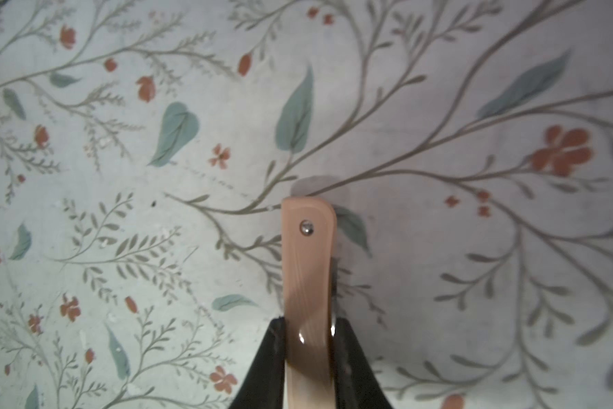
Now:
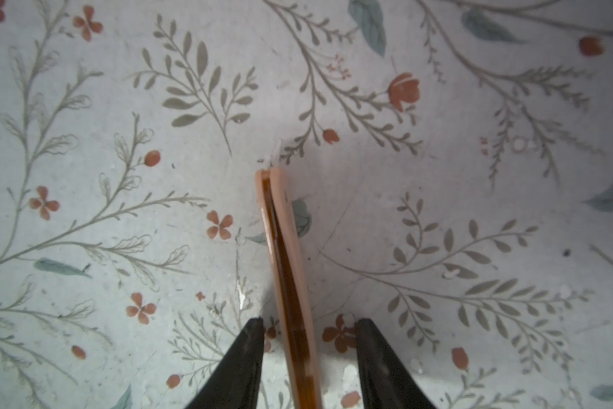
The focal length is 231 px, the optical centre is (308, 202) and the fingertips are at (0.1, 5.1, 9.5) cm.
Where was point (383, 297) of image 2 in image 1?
[78, 274]
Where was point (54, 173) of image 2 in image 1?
out of view
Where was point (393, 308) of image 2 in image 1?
[85, 279]
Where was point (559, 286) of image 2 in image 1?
[161, 229]
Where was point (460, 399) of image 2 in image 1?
[143, 337]
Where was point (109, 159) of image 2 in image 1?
out of view
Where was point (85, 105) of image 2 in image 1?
out of view
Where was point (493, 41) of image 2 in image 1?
[68, 86]
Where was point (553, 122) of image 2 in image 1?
[112, 120]
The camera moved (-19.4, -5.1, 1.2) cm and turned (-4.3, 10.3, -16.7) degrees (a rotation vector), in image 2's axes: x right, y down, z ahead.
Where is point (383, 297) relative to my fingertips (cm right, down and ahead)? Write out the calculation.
Match in image 1: (78, 274)
Lens distortion: small
Without the rotation = (78, 274) rotated by (4.3, -10.3, 16.7) degrees = (-33, 179)
Shift in x = -33 - 383 = -416 px
Pixels from centre = -33 - 308 = -341 px
Depth = (focal length × move right - pixels from centre × move ahead) / shift = (231 × (-19.4) - (-341) × 1.2) / (-416) = (-4481.4 - (-409.2)) / (-416) = -4072.2 / (-416) = 9.8 cm
Right of the camera ≈ 3.1 cm
Down from the camera ≈ 3.8 cm
Offset = (right, down, depth) - fingertips = (3.1, 3.8, 9.8) - (0.1, 5.1, 9.5) = (3.0, -1.3, 0.3) cm
Is that point where the fingertips would close? maybe
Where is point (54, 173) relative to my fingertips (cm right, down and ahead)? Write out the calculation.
Match in image 1: out of view, so can't triangulate
Depth ≈ 10.5 cm
Right of the camera = (x - centre x) × depth / focal length = (54 - 308) × 10.5 / 231 = -11.5 cm
Down from the camera = (y - centre y) × depth / focal length = (173 - 202) × 10.5 / 231 = -1.3 cm
Offset = (right, down, depth) - fingertips = (-11.5, -1.3, 10.5) - (0.1, 5.1, 9.5) = (-11.6, -6.4, 1.0) cm
Is that point where the fingertips would close? no
